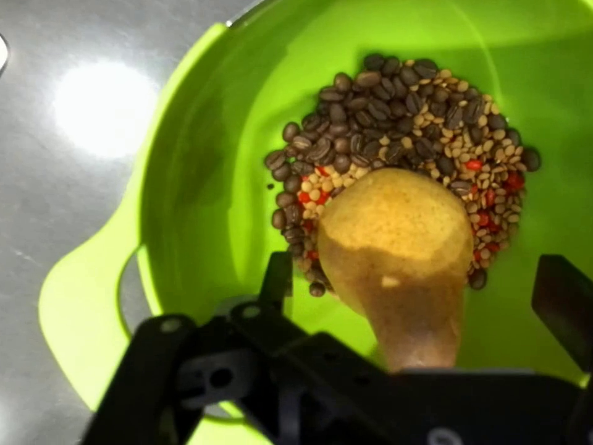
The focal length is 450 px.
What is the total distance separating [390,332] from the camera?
6.76 inches

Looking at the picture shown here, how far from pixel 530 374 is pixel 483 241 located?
0.465ft

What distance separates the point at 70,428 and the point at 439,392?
0.806 feet

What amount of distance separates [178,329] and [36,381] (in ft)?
0.635

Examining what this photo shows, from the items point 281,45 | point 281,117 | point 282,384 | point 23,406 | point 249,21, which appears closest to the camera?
point 282,384

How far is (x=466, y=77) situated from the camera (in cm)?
20.2

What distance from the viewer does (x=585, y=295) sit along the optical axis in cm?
12.4

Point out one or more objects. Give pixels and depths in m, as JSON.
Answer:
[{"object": "pear", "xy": [398, 241], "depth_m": 0.173}]

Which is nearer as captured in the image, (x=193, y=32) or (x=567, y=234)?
(x=567, y=234)

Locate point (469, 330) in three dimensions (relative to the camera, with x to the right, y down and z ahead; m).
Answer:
(0.088, 0.055, 0.224)

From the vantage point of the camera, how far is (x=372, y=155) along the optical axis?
0.214 metres

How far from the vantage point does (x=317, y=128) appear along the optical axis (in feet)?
0.703

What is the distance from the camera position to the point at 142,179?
0.145 m

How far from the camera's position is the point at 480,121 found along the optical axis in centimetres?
20.5

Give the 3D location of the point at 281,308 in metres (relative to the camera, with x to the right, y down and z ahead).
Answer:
(-0.004, 0.024, 0.126)

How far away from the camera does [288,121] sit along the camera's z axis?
0.216m

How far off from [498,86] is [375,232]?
9.2cm

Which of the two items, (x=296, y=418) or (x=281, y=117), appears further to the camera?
(x=281, y=117)
